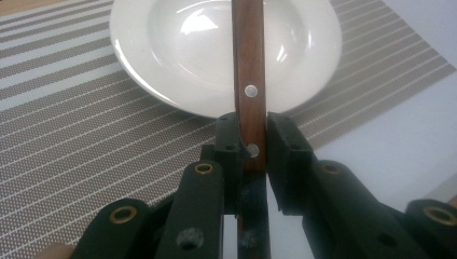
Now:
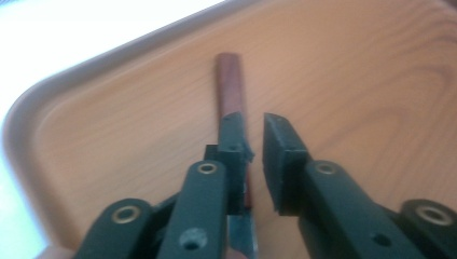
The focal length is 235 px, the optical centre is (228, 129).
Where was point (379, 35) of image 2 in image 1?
out of view
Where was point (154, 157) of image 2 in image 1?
out of view
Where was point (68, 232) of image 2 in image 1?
out of view
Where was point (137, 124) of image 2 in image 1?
out of view
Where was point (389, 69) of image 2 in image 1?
out of view
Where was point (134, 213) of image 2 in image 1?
on the gripper
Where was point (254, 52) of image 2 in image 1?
out of view
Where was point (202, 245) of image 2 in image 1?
on the gripper
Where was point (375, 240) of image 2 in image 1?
on the gripper
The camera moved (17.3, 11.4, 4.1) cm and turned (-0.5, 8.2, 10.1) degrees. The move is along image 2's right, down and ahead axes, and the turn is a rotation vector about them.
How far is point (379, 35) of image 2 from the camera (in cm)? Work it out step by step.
Same point in image 1: out of view, so can't triangulate
Estimated depth ≈ 20.6 cm
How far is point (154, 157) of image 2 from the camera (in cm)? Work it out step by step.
Same point in image 1: out of view, so can't triangulate
Estimated depth ≈ 13.5 cm
